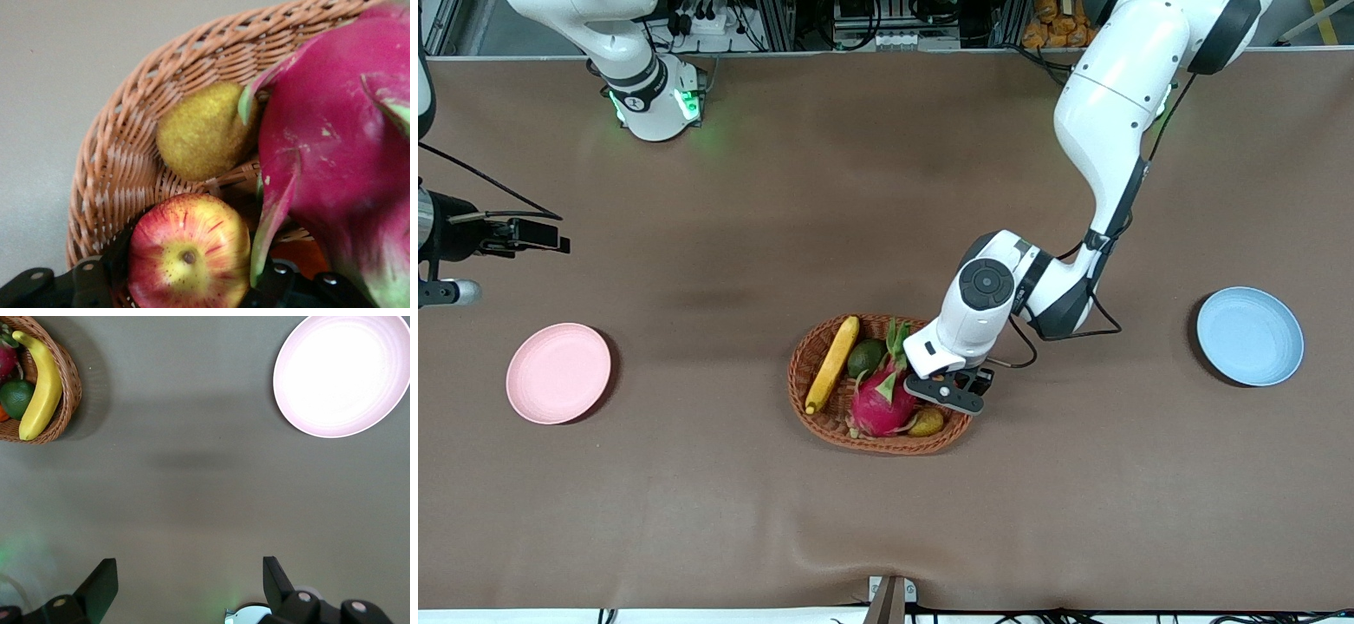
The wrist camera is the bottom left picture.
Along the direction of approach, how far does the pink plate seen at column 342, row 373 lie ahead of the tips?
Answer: About 247 millimetres
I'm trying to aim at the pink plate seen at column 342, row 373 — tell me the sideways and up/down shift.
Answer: Right: 229 millimetres / up: 186 millimetres
